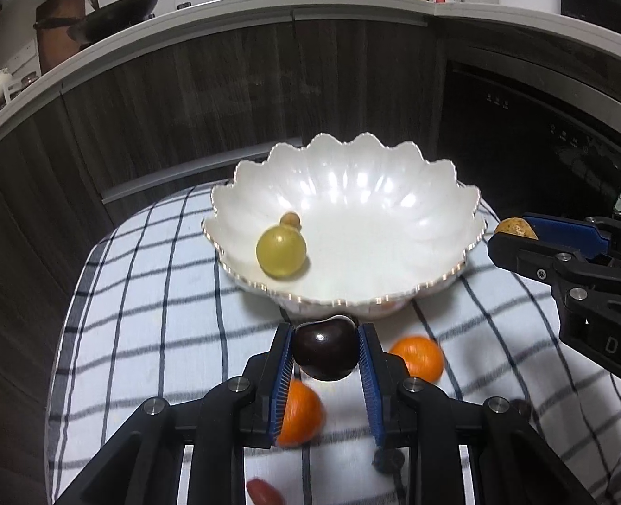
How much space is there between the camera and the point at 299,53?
546 mm

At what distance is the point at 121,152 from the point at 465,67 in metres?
0.883

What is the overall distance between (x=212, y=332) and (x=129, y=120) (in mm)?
598

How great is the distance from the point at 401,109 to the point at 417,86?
0.088 m

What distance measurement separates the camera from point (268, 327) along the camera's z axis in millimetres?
245

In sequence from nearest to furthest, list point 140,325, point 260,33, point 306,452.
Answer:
point 306,452, point 140,325, point 260,33

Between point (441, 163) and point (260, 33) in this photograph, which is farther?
point (260, 33)

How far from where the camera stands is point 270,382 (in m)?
0.076

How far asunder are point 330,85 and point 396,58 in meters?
0.199

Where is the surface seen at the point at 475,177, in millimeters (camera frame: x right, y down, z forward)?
(428, -200, 637)

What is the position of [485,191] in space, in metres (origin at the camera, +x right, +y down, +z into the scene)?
(0.443, -0.158, 0.615)

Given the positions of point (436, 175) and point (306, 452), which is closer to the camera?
point (306, 452)

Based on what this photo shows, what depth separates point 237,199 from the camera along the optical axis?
1.058 feet

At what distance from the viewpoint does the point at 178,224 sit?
0.370 metres

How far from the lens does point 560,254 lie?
0.274 feet

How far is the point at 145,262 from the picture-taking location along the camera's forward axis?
32.0 cm

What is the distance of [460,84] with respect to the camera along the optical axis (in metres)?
0.560

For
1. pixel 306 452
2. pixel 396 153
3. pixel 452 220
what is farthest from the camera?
pixel 396 153

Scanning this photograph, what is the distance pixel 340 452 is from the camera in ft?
0.529

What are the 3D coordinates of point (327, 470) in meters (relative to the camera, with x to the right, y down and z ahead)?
(0.009, 0.148, 0.151)

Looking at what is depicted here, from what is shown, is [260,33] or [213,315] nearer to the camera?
[213,315]

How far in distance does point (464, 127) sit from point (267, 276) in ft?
2.156

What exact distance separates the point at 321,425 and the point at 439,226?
0.771 feet
